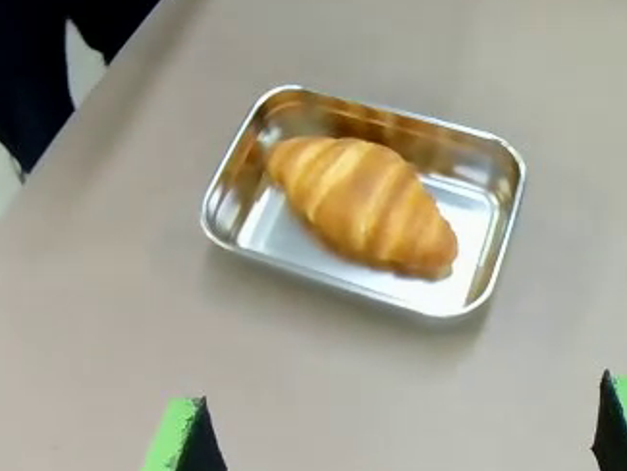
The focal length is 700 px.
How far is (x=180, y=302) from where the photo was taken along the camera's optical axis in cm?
46.4

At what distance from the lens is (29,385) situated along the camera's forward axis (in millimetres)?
450

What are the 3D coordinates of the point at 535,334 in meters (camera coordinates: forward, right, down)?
(0.424, 0.139, 0.064)

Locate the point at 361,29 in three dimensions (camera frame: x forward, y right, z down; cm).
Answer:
(55.3, 3.7, -16.7)

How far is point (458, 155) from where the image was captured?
455 millimetres

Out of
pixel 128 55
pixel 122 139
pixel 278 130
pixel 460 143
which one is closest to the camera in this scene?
pixel 460 143

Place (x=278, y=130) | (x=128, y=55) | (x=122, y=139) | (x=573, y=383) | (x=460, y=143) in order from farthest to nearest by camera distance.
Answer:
(x=128, y=55), (x=122, y=139), (x=278, y=130), (x=460, y=143), (x=573, y=383)

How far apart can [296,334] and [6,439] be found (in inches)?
8.41

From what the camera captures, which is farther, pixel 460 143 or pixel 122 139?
pixel 122 139

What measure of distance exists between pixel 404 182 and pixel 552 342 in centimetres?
13.9

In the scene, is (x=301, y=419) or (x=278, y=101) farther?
(x=278, y=101)

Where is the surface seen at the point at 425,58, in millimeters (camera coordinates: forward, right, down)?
(531, 86, -138)

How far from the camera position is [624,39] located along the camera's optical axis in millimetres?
519

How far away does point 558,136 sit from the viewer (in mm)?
486

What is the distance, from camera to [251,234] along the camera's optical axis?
479 mm

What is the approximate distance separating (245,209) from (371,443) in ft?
0.586

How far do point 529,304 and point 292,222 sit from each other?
0.168 m

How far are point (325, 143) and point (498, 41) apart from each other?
0.603 ft

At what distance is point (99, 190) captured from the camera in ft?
1.682

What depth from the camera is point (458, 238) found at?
0.458m

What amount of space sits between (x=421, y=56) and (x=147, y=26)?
24.0 centimetres

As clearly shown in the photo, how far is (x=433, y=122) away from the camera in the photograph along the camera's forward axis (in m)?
0.437
